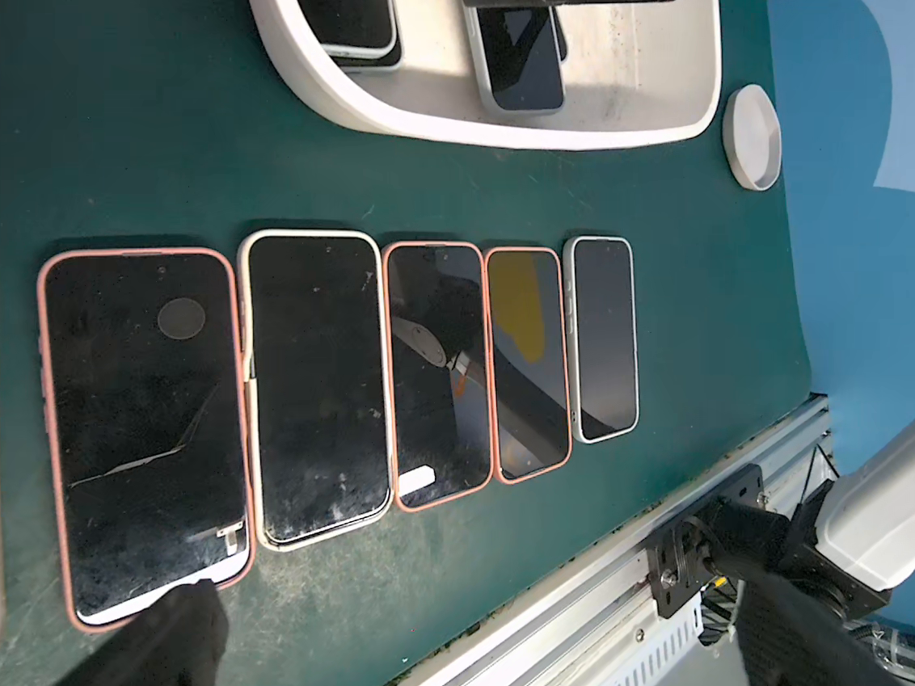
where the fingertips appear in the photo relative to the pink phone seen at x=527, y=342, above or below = Below.
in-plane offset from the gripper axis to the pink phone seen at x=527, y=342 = Right: 0.031 metres; down: 0.127 metres.
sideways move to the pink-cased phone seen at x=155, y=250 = Left: 0.146 metres.
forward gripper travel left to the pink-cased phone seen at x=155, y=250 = 0.158 metres.
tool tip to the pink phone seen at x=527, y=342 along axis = 0.256 metres.
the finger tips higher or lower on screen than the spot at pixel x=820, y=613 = Higher.
